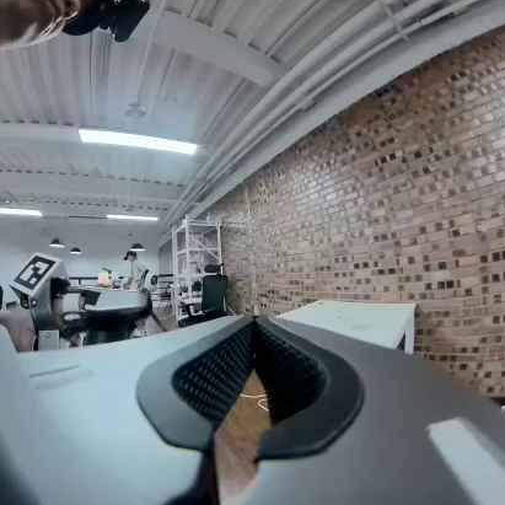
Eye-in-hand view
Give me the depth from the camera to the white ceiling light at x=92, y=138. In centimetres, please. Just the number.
124.3
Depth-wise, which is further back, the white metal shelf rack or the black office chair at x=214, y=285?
white metal shelf rack
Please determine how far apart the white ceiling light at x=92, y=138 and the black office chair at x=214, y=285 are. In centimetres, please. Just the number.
221.1
